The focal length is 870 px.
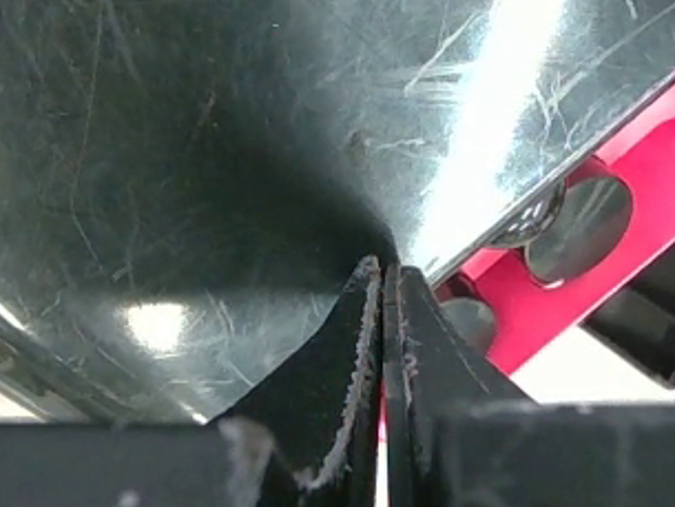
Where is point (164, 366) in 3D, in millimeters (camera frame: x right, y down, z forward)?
(-27, 18, 144)

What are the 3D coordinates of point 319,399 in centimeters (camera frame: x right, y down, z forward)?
(-0.2, 1.5, 9.0)

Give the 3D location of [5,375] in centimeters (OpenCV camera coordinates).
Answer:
(-5.1, 1.8, 14.0)

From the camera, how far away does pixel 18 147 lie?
12.3 centimetres

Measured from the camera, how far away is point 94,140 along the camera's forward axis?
0.125 meters

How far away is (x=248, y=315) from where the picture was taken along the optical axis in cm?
14.4

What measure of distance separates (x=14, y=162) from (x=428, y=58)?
0.204 ft

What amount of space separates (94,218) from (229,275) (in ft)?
0.075

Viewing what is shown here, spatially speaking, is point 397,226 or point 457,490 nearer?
point 457,490

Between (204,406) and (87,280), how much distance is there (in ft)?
0.099

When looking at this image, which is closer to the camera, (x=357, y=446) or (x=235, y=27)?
(x=357, y=446)

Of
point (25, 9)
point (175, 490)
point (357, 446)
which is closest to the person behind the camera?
point (175, 490)

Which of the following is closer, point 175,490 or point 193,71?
point 175,490

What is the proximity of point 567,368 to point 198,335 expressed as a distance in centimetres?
33.3

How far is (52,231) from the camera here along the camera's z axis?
5.08 inches

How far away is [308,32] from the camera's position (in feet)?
0.413

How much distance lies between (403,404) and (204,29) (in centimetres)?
6.3

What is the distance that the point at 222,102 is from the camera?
128mm

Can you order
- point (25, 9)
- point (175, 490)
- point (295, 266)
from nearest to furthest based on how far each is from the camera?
point (175, 490)
point (25, 9)
point (295, 266)

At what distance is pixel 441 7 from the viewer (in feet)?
0.426

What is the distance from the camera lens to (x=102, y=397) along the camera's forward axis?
0.143m

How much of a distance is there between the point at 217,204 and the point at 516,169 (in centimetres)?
5.1

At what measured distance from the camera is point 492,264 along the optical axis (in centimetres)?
34.2
